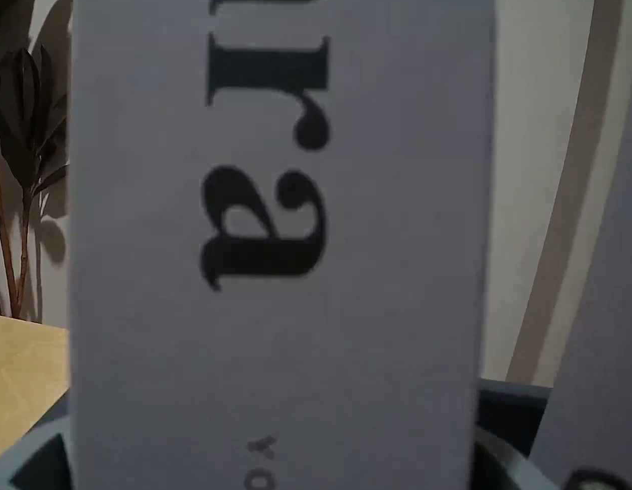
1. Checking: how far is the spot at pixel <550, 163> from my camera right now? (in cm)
The depth is 120.9 cm.
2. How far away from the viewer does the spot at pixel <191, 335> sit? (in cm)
I'd say 5.6 cm.
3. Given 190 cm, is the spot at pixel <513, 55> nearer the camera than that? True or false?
True.
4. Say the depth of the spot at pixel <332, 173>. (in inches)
Close to 2.2 in.
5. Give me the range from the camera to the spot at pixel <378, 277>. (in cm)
5.7 cm or so.
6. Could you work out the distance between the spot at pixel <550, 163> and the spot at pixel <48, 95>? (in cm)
~132.0 cm
